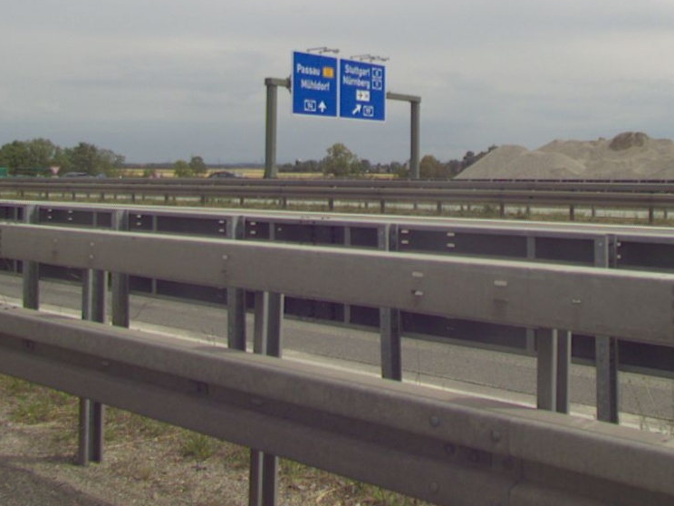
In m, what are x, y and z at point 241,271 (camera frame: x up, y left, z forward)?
(-0.24, 1.33, 12.65)

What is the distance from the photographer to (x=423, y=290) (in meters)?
10.7

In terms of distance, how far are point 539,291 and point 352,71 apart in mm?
52493

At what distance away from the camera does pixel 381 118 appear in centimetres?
6404

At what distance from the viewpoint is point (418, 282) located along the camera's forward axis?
37.4 feet

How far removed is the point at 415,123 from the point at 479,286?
57880 mm

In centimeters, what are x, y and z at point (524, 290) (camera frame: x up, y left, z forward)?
(-41, -214, 1041)

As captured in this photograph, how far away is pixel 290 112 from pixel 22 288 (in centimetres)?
4648

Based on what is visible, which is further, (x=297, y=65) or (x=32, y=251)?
(x=297, y=65)

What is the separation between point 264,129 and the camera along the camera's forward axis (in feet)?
184

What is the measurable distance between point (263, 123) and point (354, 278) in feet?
148

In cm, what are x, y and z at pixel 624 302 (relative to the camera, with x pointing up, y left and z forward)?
(-49, -303, 958)

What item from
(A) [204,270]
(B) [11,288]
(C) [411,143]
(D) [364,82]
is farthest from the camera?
(C) [411,143]

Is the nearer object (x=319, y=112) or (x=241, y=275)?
(x=241, y=275)

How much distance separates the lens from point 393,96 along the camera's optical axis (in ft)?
215

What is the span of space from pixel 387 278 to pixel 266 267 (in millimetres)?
2368

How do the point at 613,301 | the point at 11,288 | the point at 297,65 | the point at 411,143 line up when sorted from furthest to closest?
the point at 411,143 → the point at 297,65 → the point at 11,288 → the point at 613,301

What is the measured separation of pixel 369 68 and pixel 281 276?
171ft

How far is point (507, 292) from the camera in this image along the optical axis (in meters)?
10.4

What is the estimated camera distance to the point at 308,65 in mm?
57977

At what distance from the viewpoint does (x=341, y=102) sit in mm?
60827

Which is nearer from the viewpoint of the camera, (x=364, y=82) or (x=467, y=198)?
(x=467, y=198)

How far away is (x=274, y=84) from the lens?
55.9 metres
